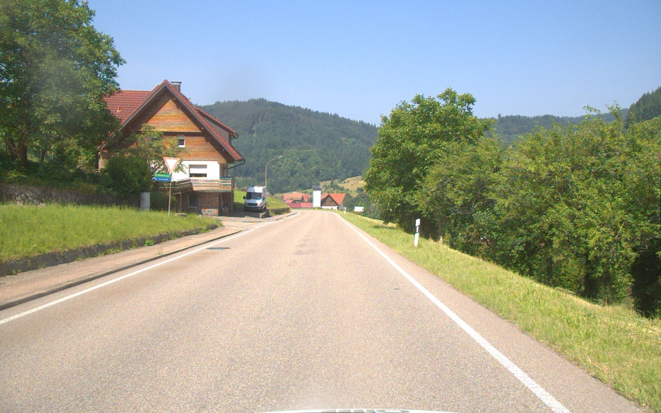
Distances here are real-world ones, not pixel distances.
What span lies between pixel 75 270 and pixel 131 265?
161 cm

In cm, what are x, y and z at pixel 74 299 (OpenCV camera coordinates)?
(-420, 148, 892)

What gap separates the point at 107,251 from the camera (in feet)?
51.3

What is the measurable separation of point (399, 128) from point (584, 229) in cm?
1810

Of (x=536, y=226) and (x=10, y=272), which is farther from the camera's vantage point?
(x=536, y=226)

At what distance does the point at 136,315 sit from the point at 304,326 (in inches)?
95.0

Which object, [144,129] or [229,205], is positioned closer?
[144,129]

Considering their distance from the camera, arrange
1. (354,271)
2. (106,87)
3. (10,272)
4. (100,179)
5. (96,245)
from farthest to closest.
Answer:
(100,179)
(106,87)
(96,245)
(354,271)
(10,272)

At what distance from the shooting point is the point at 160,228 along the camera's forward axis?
21.4 metres

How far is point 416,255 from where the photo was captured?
16.2m

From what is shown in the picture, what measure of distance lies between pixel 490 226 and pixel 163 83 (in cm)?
3644

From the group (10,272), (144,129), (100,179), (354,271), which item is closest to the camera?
(10,272)

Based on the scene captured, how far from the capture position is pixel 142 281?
35.6ft

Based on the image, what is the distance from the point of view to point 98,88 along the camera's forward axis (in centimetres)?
3045

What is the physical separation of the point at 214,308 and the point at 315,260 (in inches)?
284

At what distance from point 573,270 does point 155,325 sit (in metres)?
18.1

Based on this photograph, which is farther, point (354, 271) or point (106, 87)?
point (106, 87)

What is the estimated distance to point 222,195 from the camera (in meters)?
58.1

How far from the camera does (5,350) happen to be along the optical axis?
5683mm

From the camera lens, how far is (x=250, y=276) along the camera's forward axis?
11.6 m

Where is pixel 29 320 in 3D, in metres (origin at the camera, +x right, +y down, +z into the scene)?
(-4.01, 1.46, 7.27)

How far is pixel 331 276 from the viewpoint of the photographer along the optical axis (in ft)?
38.6

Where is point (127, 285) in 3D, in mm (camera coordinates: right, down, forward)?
(-3880, 1455, 10342)
